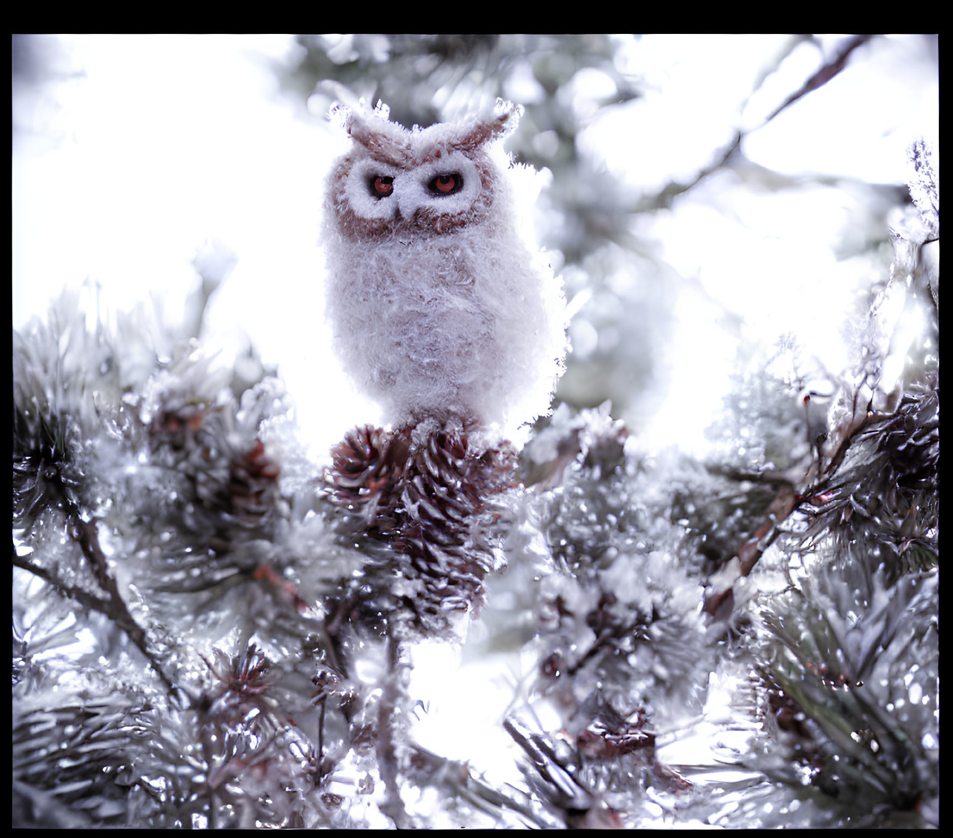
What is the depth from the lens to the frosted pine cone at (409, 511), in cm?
92.9
